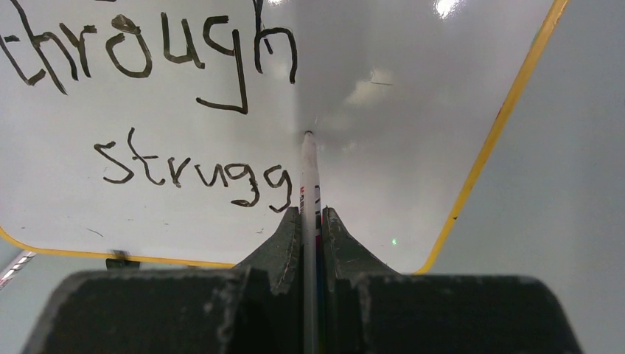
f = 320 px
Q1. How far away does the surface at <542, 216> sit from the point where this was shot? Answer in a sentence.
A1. From where the picture was taken, the surface at <542, 216> is about 11.8 inches away.

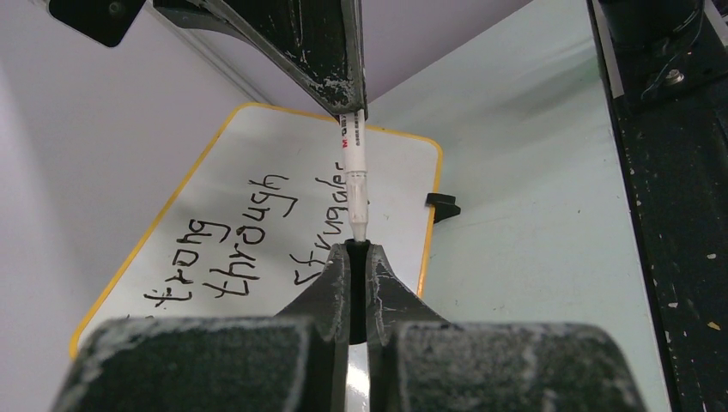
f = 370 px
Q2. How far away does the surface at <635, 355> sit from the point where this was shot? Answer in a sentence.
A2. From where the picture was taken, the surface at <635, 355> is about 8.9 inches away.

